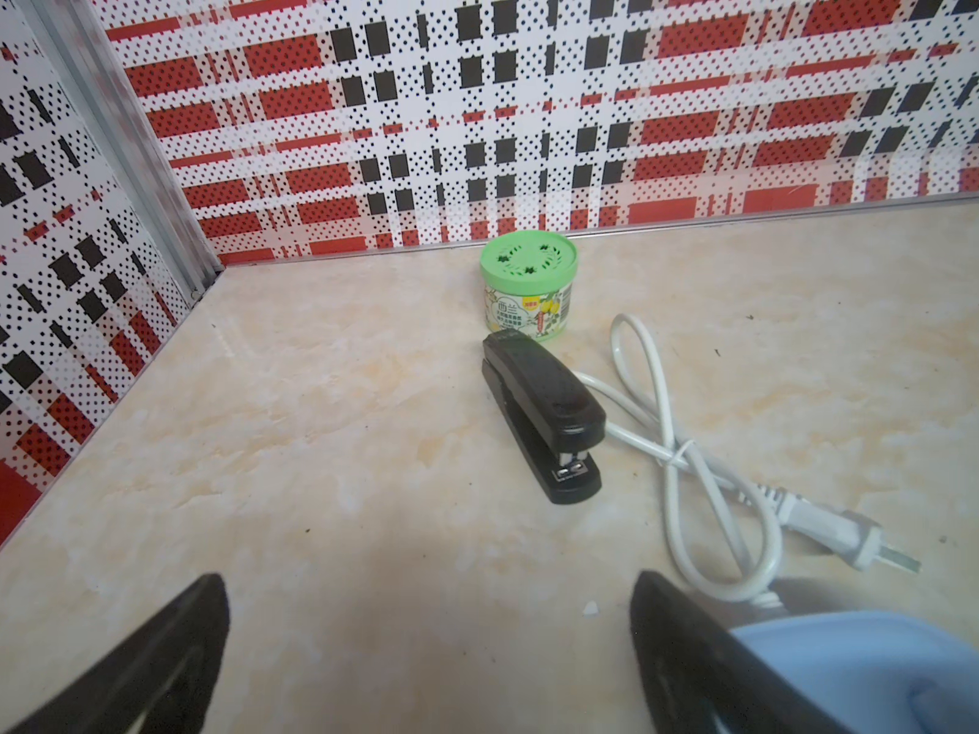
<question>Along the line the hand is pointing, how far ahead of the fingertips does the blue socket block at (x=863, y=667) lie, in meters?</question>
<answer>0.013m.</answer>
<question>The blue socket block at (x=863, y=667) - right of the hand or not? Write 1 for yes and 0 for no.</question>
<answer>1</answer>
